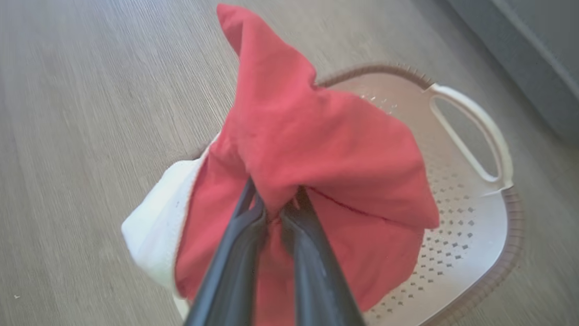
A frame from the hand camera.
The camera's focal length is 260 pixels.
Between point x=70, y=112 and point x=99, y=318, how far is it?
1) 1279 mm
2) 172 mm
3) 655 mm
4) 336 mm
4
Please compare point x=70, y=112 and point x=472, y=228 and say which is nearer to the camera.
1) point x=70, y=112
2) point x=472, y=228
2
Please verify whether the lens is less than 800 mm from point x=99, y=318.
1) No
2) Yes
2
